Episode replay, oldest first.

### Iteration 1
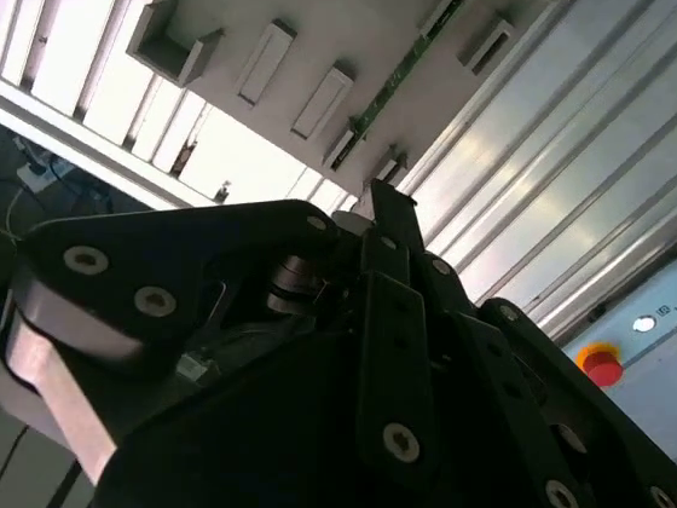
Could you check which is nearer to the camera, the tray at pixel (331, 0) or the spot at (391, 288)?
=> the spot at (391, 288)
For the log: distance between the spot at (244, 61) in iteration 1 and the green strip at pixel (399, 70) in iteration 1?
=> 4 in

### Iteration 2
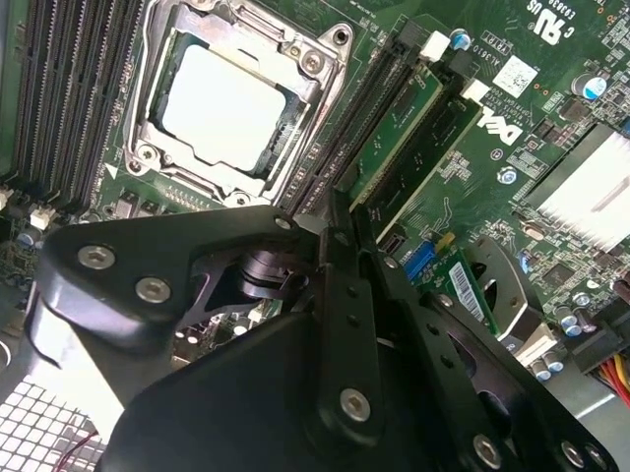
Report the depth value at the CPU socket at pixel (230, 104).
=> 6 in
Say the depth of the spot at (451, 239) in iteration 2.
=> 7 in
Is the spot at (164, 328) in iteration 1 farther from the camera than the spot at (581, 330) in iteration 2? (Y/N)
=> N
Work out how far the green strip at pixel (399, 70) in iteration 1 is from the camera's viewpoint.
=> 12 in
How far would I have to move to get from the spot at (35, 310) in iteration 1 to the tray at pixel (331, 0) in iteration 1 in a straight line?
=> 11 in
